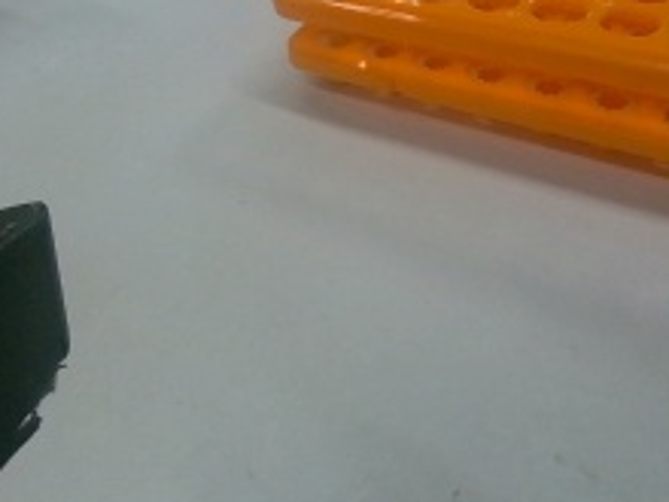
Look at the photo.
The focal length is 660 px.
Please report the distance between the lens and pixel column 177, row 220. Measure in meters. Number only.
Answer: 0.235
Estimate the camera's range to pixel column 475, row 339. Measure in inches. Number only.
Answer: 7.4
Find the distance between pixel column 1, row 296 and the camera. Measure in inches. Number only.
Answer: 3.0
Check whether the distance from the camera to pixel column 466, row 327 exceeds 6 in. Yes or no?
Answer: yes
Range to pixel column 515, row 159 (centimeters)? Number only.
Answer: 23.8
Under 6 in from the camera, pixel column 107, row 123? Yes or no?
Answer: no
